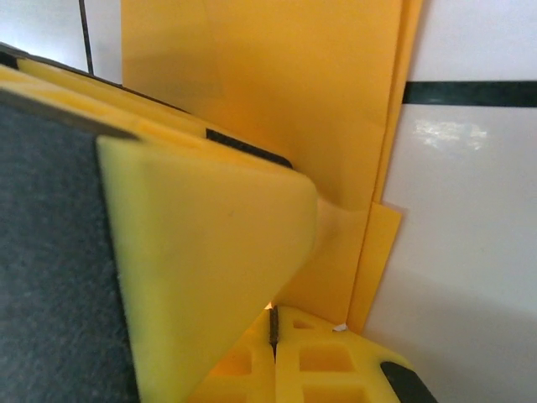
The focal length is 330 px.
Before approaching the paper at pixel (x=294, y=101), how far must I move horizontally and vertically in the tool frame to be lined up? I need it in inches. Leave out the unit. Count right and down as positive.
[0.1, -2.4]

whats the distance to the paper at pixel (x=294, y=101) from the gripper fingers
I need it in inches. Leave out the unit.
2.4

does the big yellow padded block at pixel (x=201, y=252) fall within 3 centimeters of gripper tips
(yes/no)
no

